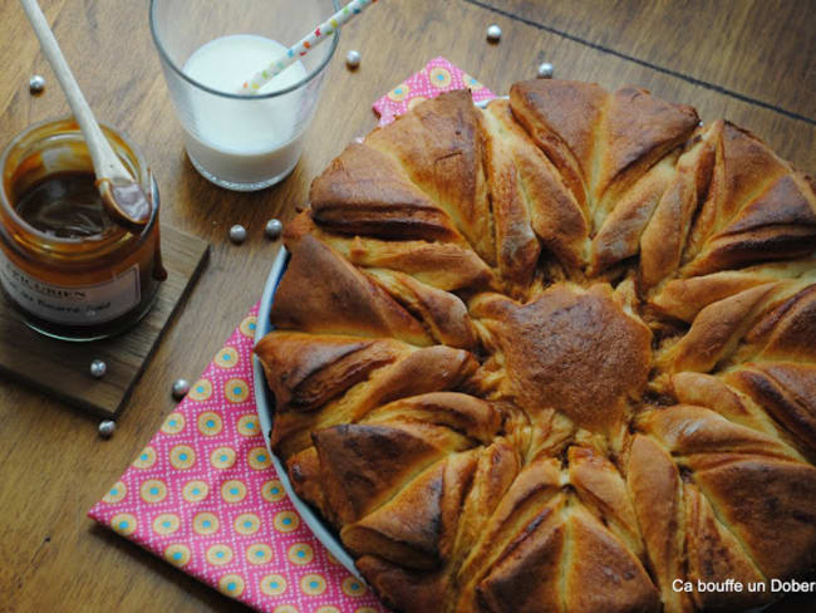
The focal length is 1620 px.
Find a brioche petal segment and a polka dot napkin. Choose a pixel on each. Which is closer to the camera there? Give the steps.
Brioche petal segment: at (377, 393), depth ≈ 70.7 cm
Polka dot napkin: at (428, 89), depth ≈ 85.8 cm
Compare the depths: 70.7 < 85.8
Closer to the camera: brioche petal segment
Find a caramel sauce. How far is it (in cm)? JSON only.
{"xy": [64, 206], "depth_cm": 74.6}
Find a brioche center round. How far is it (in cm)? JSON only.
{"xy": [571, 353], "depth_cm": 71.7}
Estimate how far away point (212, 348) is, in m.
0.801
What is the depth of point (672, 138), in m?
0.755
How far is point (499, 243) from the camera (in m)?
0.741
